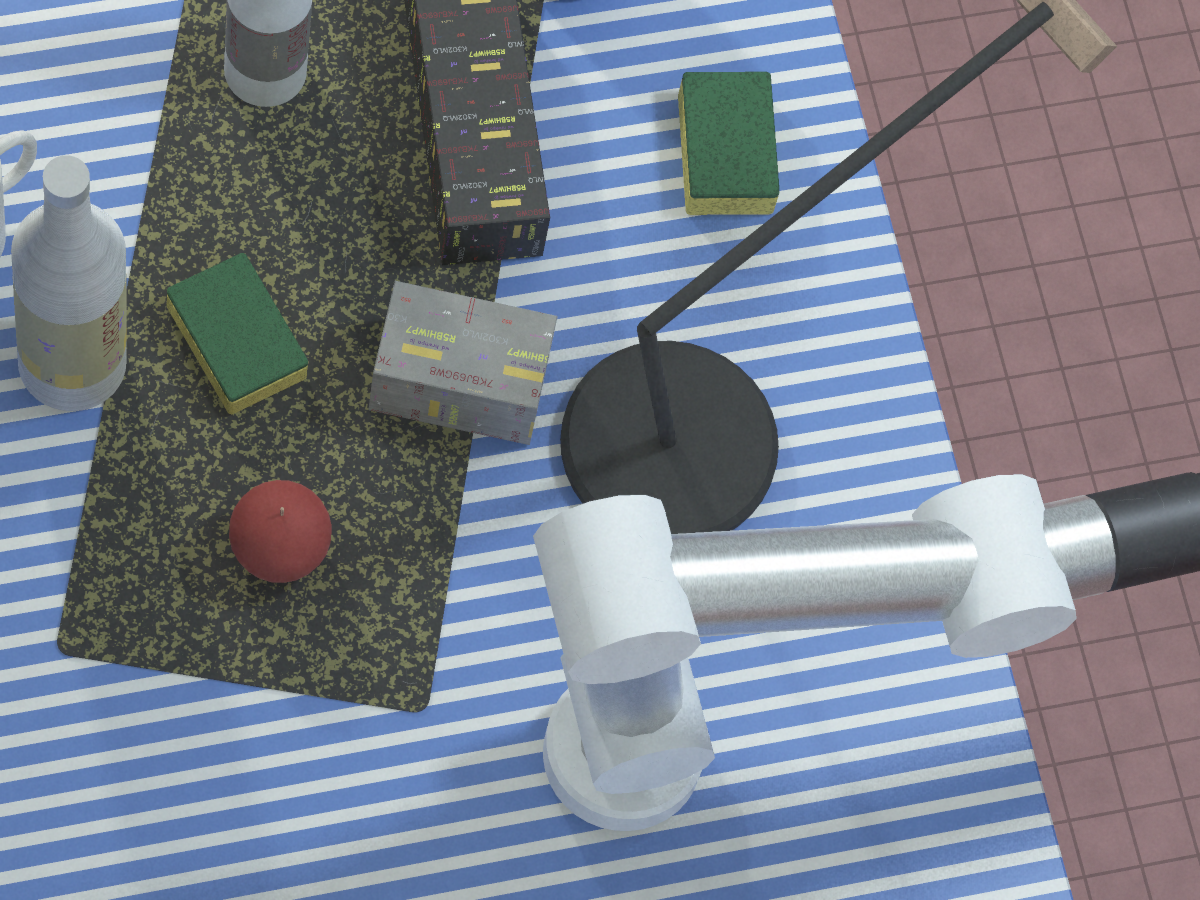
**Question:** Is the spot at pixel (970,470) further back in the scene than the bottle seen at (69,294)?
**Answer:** Yes

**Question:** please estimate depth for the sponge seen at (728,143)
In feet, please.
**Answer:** Around 10.6 feet.

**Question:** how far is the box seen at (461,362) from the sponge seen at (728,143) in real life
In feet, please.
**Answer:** Roughly 0.9 feet.

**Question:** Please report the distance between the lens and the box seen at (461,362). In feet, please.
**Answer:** Around 10.2 feet.

